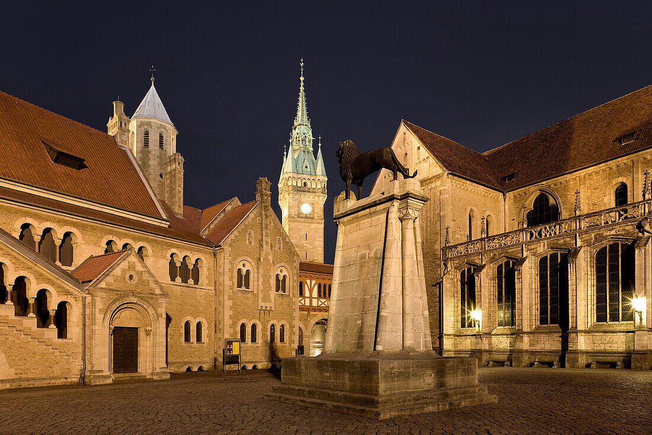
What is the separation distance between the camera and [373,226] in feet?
40.2

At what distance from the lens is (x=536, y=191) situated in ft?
115

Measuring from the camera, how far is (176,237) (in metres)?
29.6

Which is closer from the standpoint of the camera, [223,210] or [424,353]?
[424,353]

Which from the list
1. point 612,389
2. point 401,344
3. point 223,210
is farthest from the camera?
point 223,210

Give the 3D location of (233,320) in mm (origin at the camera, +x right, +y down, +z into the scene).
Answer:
(-5885, 6585, 32375)

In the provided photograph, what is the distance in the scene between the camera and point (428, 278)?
34.7m

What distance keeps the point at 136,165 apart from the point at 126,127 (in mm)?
3827

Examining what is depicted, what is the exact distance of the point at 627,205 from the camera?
23.9 metres

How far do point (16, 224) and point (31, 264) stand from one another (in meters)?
4.34

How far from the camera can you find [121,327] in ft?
74.8

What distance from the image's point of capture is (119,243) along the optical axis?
26.7 metres

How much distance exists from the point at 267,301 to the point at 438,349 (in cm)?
1190

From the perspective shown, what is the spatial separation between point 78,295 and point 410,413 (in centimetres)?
1614

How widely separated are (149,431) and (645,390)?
12.8 meters

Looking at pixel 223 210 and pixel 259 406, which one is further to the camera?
pixel 223 210

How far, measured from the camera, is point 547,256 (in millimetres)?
27734

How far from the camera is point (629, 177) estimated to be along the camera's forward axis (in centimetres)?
2931

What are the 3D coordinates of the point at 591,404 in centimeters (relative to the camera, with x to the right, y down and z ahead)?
(597, 419, 1139)

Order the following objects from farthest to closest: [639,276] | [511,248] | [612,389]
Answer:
[511,248]
[639,276]
[612,389]

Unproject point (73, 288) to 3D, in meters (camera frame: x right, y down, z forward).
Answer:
(-10.25, 2.89, 20.61)

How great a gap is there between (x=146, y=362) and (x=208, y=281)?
8.87 m
